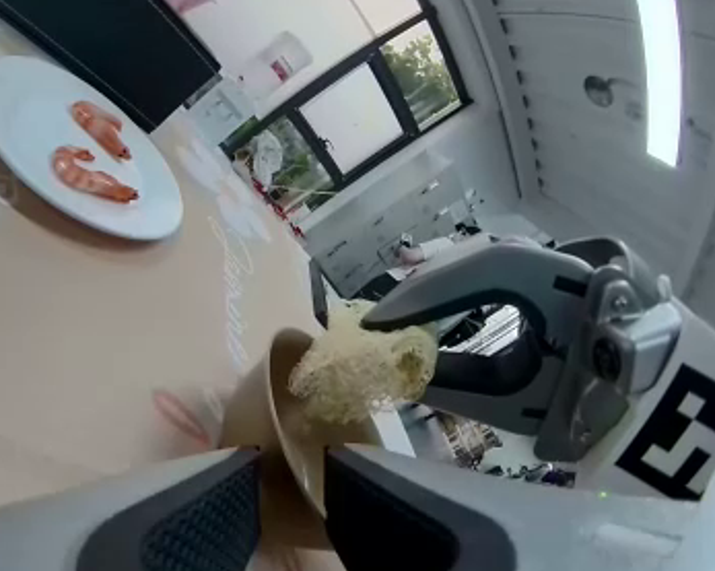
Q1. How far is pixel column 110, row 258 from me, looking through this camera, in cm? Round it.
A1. 12 centimeters from the camera.

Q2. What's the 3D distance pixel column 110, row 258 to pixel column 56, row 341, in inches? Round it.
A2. Roughly 2 inches.

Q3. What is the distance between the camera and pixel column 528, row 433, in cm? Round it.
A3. 16 centimeters or so.

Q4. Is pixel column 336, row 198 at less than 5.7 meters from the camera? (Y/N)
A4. Y

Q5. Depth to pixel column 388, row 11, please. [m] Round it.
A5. Maybe 2.10 meters.

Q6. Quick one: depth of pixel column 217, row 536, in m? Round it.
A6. I'd estimate 0.07 meters.

